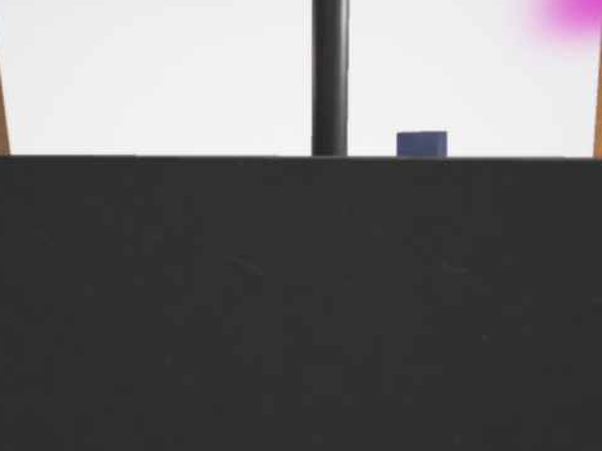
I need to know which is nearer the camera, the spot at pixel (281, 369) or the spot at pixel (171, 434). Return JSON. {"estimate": "spot at pixel (281, 369)"}
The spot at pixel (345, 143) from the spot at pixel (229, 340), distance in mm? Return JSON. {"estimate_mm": 501}
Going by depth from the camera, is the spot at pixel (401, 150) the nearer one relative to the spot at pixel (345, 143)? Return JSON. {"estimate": false}
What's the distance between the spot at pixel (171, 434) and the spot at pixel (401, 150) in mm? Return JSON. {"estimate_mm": 1962}
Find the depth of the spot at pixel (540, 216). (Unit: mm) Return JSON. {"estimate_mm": 229}
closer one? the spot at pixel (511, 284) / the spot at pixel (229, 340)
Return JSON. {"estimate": "spot at pixel (511, 284)"}
